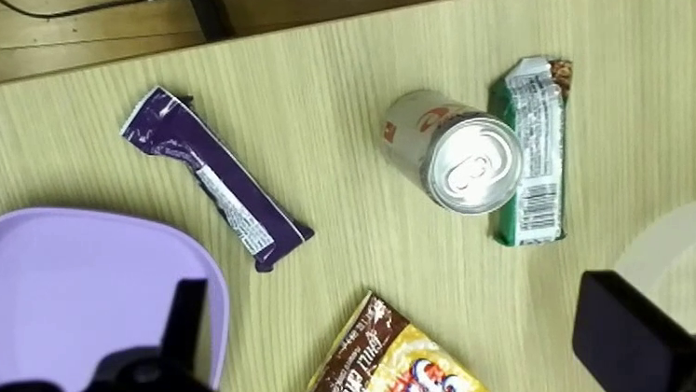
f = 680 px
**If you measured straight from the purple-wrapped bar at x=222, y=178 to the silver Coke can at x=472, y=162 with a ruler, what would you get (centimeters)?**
15.7 cm

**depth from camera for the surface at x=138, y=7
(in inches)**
43.2 in

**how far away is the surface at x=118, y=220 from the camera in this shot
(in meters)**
0.428 m

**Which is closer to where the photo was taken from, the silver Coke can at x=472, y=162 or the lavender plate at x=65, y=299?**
The silver Coke can

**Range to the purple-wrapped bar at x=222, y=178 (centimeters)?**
43.3 cm

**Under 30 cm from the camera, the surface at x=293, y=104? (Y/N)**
N

